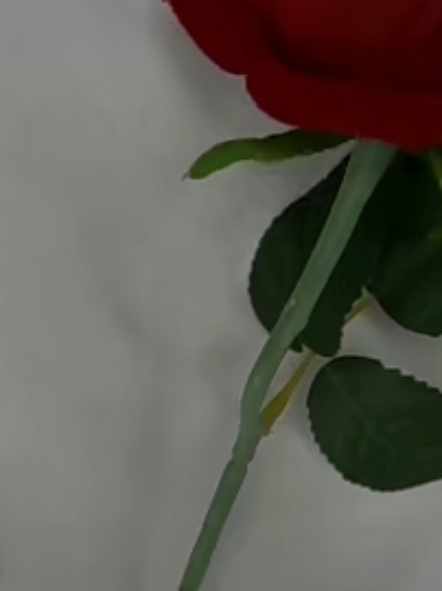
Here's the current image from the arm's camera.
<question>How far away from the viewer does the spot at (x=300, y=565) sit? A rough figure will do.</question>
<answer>About 25 cm.</answer>
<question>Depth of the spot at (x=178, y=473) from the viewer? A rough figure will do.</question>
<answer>I'd estimate 23 cm.</answer>
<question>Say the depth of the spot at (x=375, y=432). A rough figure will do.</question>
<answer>The depth is 20 cm.</answer>
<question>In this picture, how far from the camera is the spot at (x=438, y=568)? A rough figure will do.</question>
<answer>I'd estimate 25 cm.</answer>
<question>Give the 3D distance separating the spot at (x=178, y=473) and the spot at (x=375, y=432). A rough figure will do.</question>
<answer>Around 6 cm, point to point.</answer>
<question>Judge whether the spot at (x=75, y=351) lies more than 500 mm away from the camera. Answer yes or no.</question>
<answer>No.</answer>
